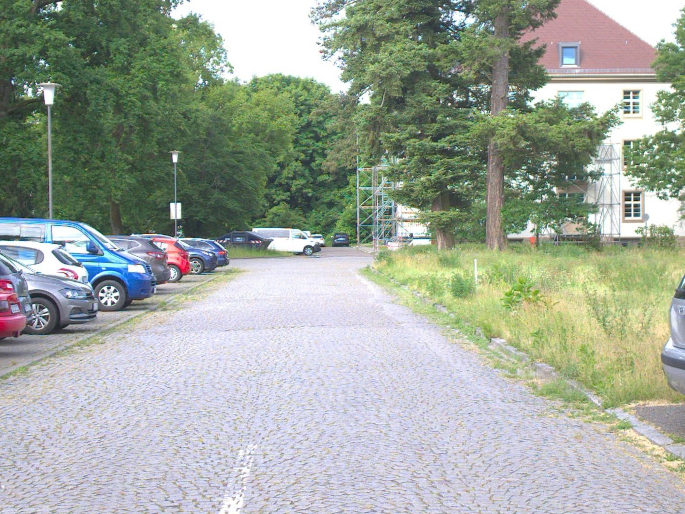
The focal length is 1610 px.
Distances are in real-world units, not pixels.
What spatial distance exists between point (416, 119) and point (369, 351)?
56.6m

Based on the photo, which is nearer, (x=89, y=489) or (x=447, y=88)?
(x=89, y=489)

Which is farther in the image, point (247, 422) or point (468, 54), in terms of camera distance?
point (468, 54)

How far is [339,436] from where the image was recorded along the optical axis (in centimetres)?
1210

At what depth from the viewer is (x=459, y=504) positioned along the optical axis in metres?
9.07

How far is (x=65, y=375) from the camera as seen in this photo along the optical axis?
18007 millimetres

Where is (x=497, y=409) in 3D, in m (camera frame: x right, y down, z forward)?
(1.34, 1.31, 13.94)

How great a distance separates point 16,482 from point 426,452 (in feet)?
9.24

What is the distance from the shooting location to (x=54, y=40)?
79.0 m

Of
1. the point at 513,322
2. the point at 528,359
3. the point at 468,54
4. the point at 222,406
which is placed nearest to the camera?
the point at 222,406

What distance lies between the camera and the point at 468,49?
73.5 m

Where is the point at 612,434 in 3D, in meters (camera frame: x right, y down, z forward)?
(2.12, 1.39, 12.70)

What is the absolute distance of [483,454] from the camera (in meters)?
11.2

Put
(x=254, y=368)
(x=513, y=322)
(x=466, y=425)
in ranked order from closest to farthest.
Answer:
1. (x=466, y=425)
2. (x=254, y=368)
3. (x=513, y=322)

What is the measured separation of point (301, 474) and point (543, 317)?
13.7 m

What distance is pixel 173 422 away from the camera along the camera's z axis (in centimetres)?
1299

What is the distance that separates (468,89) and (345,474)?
219 ft

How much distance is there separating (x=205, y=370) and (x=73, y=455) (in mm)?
6678

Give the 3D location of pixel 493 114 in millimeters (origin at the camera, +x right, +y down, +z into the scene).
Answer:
(6606, -6178, 70347)

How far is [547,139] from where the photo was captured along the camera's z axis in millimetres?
70534

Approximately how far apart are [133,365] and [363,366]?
2.89 m

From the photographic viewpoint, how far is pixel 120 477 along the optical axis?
33.2 ft

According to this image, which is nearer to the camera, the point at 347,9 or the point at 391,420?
the point at 391,420
